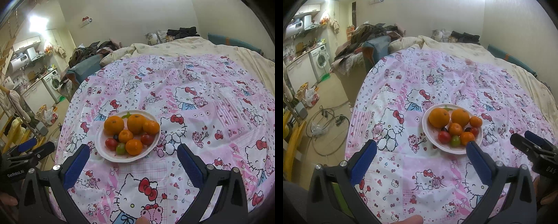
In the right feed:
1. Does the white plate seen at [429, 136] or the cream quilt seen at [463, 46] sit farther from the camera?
the cream quilt
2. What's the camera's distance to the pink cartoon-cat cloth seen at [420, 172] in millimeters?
~219 mm
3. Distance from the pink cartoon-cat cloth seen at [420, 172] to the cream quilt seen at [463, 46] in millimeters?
~1438 mm
